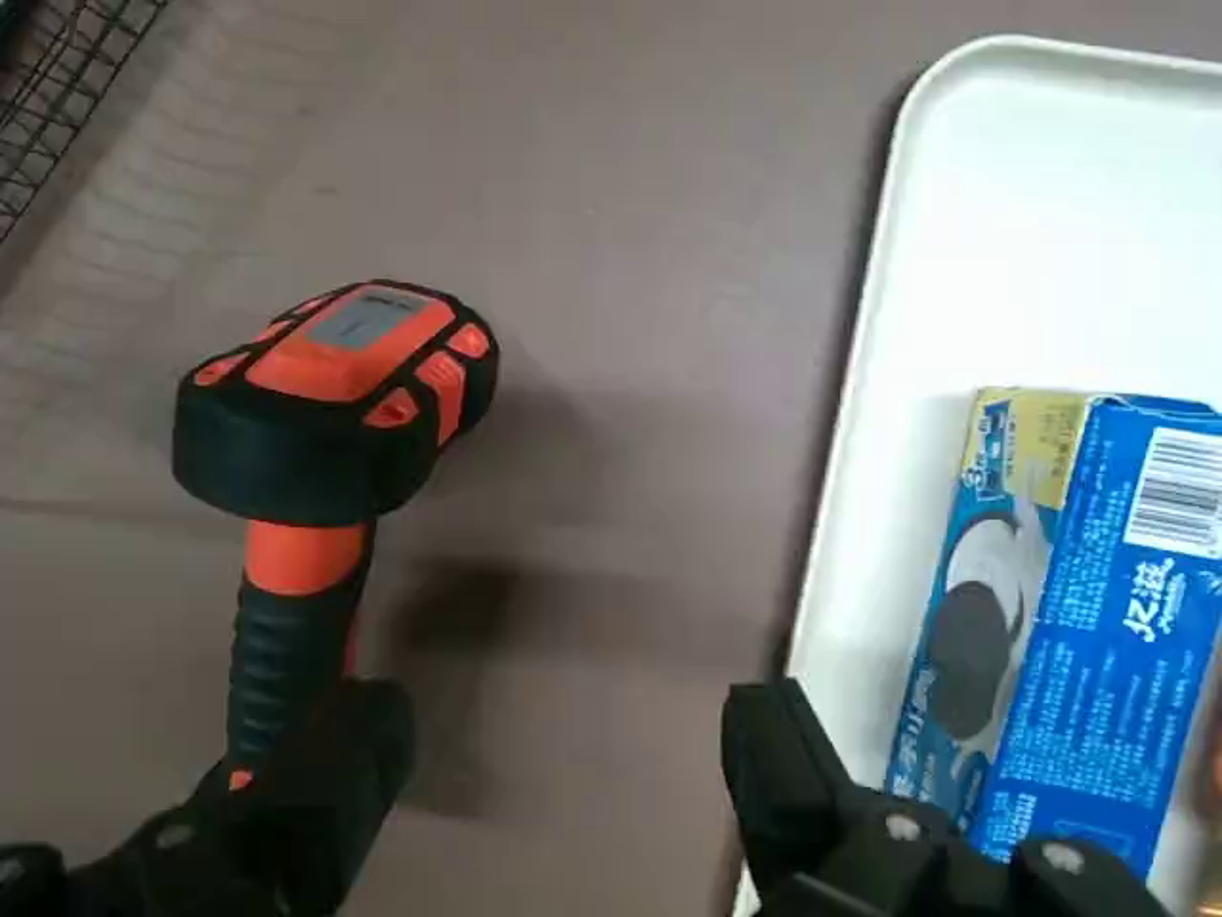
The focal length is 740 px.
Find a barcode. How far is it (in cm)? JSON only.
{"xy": [1177, 507], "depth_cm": 20.5}
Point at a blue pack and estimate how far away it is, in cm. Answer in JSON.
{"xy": [1066, 635], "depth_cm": 21.2}
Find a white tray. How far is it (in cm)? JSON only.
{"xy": [1045, 253], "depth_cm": 25.2}
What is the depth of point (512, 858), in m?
0.293
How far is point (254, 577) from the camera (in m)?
0.210
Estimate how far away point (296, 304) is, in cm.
27.2
